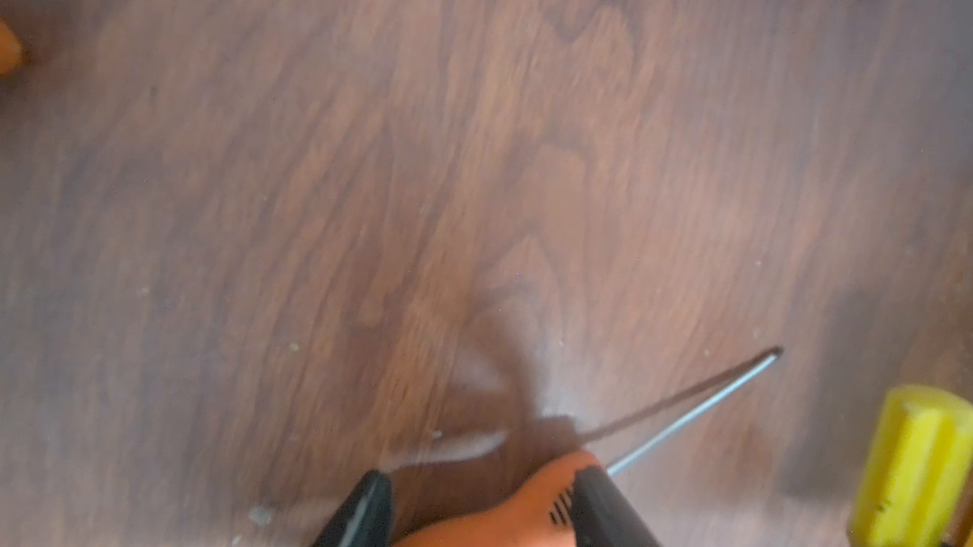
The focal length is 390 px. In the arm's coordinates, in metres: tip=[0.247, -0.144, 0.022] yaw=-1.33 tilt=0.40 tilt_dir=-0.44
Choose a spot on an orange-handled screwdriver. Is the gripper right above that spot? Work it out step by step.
Orange-handled screwdriver: pixel (498, 527)
Spot straight below the gripper: (474, 450)
Gap right in the image ≈ 0.002 m
Gap up in the image ≈ -0.009 m
Image right, in the arm's axes = (cos(yaw), sin(yaw)) = (cos(-1.33), sin(-1.33)) = (0.238, -0.971)
Image up, in the arm's axes = (-sin(yaw), cos(yaw)) = (0.971, 0.238)
Move = gap right × image right + gap up × image up = 0.002 × (0.238, -0.971) + (-0.009) × (0.971, 0.238) = (-0.008, -0.004) m
Target = tip + move = (0.247, -0.144) + (-0.008, -0.004) = (0.239, -0.148) m
Length of the move = √((-0.008)² + (-0.004)²) = 0.009 m
Lined up (within 0.02 m)? 0.009 < 0.02, so yes
